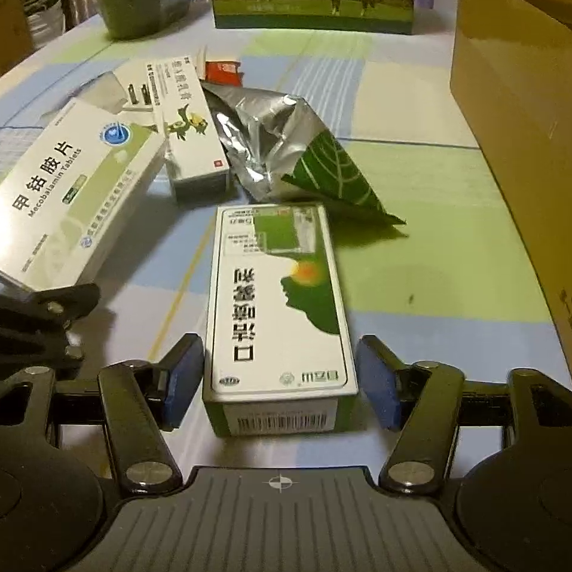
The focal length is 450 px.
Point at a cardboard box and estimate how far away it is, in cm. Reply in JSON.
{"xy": [279, 361], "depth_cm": 14.8}
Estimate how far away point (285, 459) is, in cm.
16.2
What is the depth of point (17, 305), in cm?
14.6
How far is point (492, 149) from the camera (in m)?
0.298
